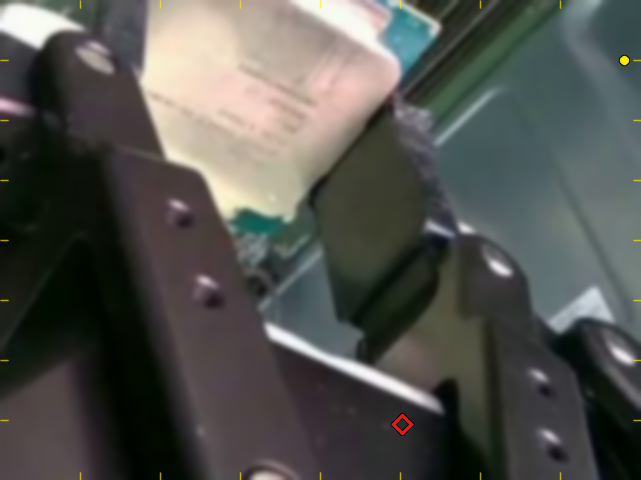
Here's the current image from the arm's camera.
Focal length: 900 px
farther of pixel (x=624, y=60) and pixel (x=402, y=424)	pixel (x=624, y=60)
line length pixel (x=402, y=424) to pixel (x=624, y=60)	0.201 meters
